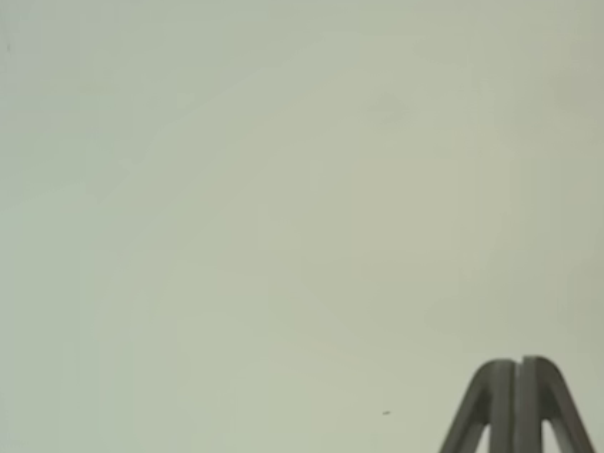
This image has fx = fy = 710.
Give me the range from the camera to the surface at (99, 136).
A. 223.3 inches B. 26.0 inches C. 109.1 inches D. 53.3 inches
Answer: B
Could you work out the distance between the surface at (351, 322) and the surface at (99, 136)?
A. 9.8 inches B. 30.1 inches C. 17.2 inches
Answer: A
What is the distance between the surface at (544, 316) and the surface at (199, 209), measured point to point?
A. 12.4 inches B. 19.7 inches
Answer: A
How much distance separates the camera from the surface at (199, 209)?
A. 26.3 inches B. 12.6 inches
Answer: A
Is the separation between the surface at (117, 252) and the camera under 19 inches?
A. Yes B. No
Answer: B
